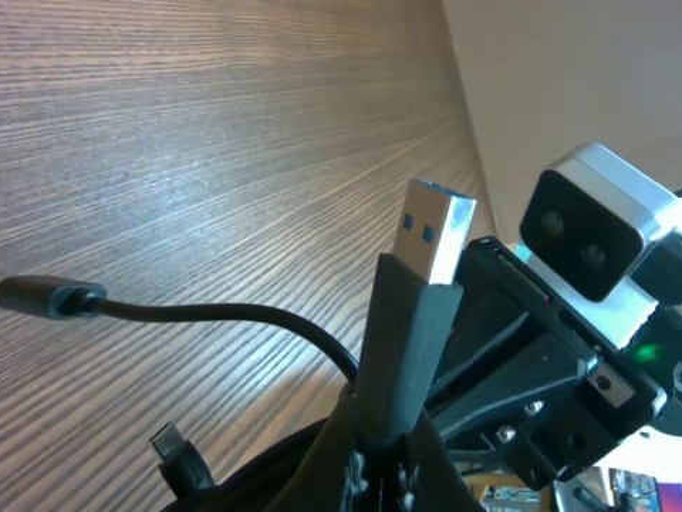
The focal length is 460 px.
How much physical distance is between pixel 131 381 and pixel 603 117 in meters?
0.811

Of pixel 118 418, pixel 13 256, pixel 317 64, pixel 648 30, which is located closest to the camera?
pixel 13 256

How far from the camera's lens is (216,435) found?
0.301 metres

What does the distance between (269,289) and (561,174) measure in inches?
9.81

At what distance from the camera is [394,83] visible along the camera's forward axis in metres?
0.582

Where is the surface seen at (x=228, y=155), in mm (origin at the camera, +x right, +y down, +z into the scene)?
(-80, -72, 337)

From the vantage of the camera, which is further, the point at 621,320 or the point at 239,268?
the point at 239,268

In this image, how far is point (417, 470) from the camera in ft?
0.205

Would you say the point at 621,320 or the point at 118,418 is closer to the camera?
the point at 621,320

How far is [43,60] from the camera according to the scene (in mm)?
244

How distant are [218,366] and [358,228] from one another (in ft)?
0.709

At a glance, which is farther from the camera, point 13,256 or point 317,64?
point 317,64

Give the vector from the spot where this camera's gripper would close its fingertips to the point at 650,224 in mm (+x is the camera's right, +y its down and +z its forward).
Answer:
(87, -44, 38)

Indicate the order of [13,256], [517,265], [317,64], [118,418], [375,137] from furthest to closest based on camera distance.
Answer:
[375,137], [317,64], [118,418], [13,256], [517,265]

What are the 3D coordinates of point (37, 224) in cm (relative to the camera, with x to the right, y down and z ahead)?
(-14.4, -1.5, 23.2)

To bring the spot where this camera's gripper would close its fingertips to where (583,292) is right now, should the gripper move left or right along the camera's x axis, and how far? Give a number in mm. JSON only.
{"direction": "right", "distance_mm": 83}

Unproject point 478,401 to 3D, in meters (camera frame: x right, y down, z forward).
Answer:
(0.048, 0.051, 0.156)

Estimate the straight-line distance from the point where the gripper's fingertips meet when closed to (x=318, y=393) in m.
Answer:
0.307

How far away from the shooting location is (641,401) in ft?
0.540

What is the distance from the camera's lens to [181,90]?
31.1 centimetres

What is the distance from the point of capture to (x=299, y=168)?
0.404 metres

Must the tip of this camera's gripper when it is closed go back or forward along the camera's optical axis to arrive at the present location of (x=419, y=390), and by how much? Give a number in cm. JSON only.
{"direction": "back", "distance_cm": 1.9}

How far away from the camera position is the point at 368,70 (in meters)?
0.531

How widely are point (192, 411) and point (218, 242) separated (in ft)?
0.358

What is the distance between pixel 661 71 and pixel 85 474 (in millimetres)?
886

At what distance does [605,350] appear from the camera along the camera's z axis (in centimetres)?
17.3

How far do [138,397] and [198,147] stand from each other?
16.1cm
